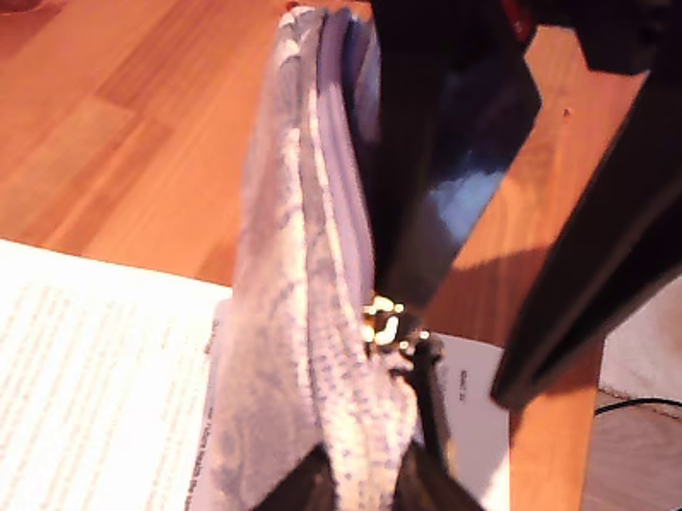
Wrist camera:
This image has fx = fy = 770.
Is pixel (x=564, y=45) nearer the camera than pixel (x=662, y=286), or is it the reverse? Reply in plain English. Looks like pixel (x=662, y=286).
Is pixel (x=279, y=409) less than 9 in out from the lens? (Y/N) Y
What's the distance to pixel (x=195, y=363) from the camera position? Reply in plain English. The depth is 12 in.
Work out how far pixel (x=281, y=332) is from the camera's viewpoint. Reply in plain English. 5 in from the camera.
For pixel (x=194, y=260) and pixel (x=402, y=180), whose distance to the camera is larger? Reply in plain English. It's pixel (x=194, y=260).
